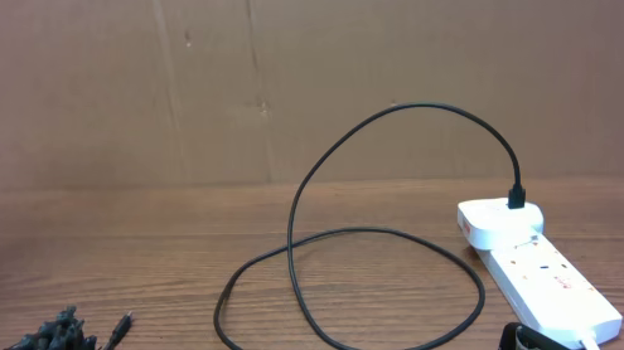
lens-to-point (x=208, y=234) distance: 20.5 inches
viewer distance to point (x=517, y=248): 15.1 inches
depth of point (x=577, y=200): 20.2 inches
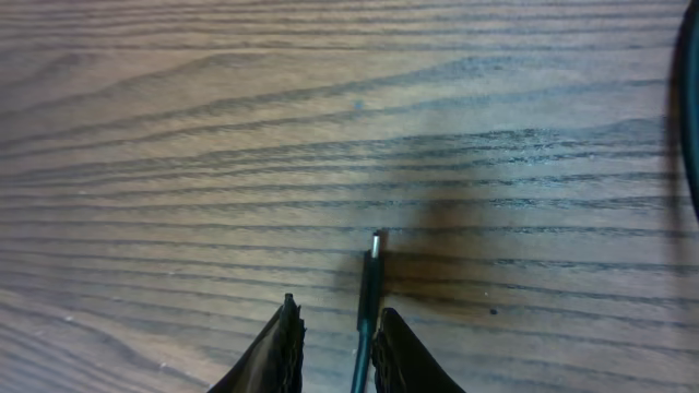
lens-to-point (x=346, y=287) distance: 5.0 inches
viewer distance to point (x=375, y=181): 5.0 inches
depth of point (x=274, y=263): 5.3 inches
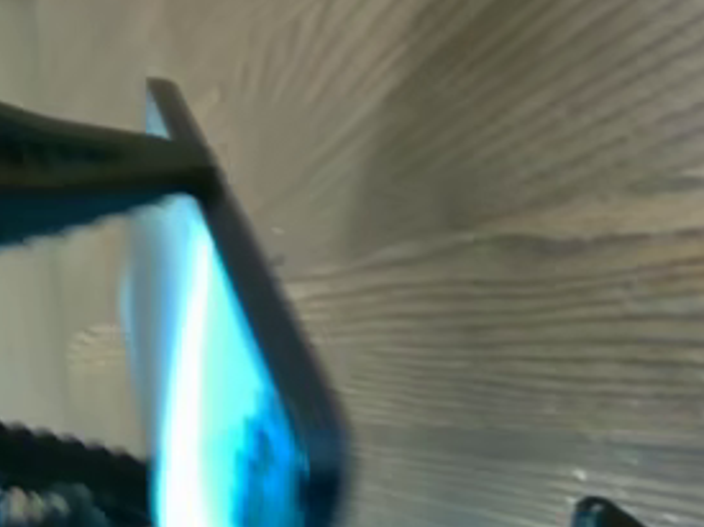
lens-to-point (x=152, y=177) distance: 5.7 inches
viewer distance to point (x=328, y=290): 15.3 inches
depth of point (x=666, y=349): 9.3 inches
